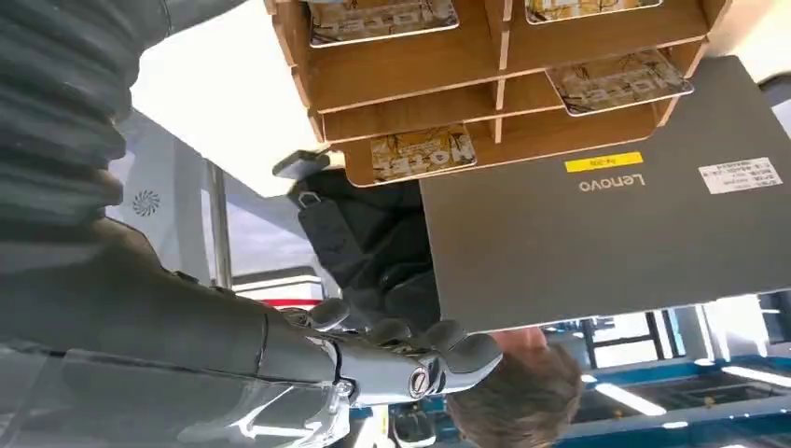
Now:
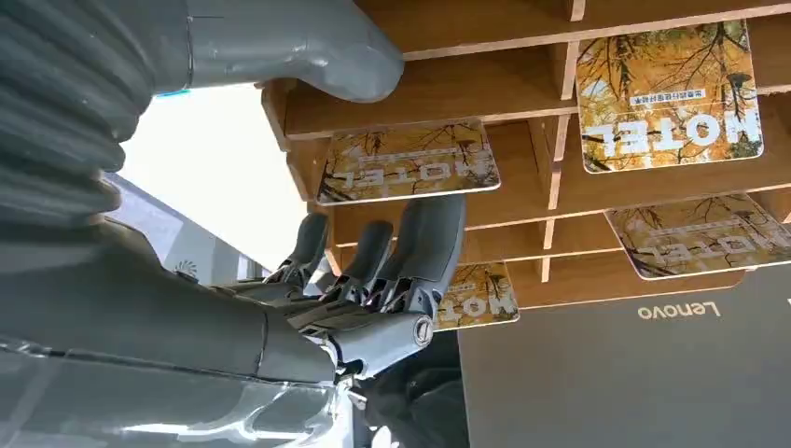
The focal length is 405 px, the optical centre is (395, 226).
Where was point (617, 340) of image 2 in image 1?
[560, 209]
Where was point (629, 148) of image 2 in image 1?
[562, 2]
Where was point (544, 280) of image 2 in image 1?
[497, 141]
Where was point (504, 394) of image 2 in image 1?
[466, 258]
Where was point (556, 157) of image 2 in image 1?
[505, 17]
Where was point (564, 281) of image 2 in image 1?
[514, 142]
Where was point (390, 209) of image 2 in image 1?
[365, 78]
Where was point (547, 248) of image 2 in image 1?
[499, 108]
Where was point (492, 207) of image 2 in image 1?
[453, 70]
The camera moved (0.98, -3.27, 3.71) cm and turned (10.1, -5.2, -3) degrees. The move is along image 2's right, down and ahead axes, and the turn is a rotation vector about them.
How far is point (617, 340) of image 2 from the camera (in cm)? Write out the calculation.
Same point in image 1: (560, 209)
Lens distortion: small
Without the rotation = (560, 209) rotated by (-10.1, 5.2, 3) degrees = (605, 292)
Parallax in y = 292 - 340 = -48 px
Pixels from centre = 292 - 226 = 66 px
Depth = (focal length * move down - pixels from centre * move ahead) / parallax = (405 * (-3.27) - 66 * 3.71) / (-48) = (-1324.35 - 244.86) / (-48) = -1569.21 / (-48) = 32.7 cm
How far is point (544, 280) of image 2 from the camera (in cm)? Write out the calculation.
Same point in image 1: (497, 141)
Lens distortion: small
Without the rotation = (497, 141) rotated by (-10.1, 5.2, 3) degrees = (537, 219)
Parallax in y = 219 - 280 = -61 px
Pixels from centre = 219 - 226 = -7 px
Depth = (focal length * move down - pixels from centre * move ahead) / parallax = (405 * (-3.27) - (-7) * 3.71) / (-61) = (-1324.35 - (-25.97)) / (-61) = -1298.38 / (-61) = 21.3 cm
